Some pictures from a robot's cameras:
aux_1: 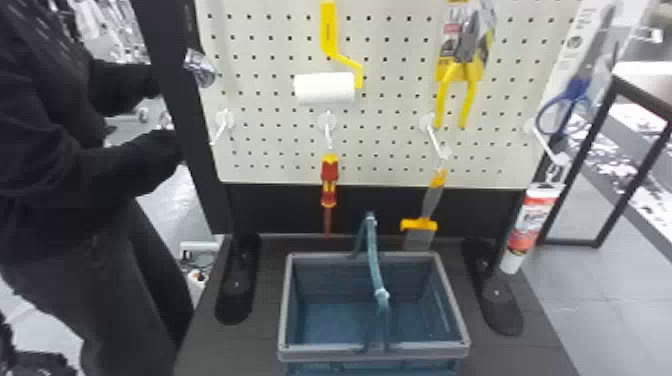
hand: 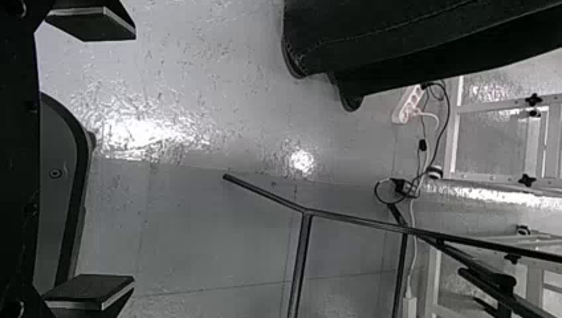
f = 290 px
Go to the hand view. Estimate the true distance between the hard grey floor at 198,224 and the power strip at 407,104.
Approx. 82.3cm.
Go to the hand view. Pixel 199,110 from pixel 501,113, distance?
Approx. 162.5cm.
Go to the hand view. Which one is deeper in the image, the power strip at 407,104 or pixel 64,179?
The power strip at 407,104.
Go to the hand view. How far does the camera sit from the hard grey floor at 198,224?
Approx. 70.0cm.
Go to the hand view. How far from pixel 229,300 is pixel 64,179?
Approx. 57.2cm.
